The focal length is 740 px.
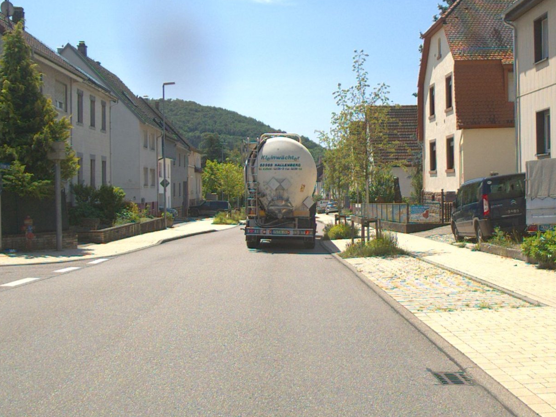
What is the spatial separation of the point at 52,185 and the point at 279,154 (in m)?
7.24

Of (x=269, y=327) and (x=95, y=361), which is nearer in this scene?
(x=95, y=361)

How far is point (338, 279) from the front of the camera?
1500cm

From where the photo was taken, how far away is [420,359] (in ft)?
24.0

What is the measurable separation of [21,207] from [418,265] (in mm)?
12433

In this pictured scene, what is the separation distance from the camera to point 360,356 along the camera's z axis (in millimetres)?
7495

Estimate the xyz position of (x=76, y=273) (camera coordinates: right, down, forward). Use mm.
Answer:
(-4385, 1362, 16327)

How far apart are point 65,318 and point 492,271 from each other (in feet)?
28.4

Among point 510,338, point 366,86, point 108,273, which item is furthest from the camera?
point 366,86

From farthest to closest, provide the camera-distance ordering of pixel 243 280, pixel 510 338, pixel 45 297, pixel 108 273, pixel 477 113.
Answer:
pixel 477 113, pixel 108 273, pixel 243 280, pixel 45 297, pixel 510 338

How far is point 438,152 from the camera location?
38.0m

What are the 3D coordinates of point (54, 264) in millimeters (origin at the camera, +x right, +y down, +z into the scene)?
(-5850, 1404, 19635)

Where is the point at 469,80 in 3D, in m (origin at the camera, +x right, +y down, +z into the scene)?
(8.60, -5.47, 32.83)

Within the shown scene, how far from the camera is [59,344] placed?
815cm

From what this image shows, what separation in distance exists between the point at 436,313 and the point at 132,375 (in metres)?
4.89

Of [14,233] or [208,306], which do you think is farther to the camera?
[14,233]

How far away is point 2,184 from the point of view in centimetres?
2160

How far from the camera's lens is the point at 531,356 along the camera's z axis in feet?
23.3

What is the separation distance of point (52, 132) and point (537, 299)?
1708 centimetres

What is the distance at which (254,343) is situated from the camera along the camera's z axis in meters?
8.05

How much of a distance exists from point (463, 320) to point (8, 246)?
16.4m

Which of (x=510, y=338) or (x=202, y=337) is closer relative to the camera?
(x=510, y=338)

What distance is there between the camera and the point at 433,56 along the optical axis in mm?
38728
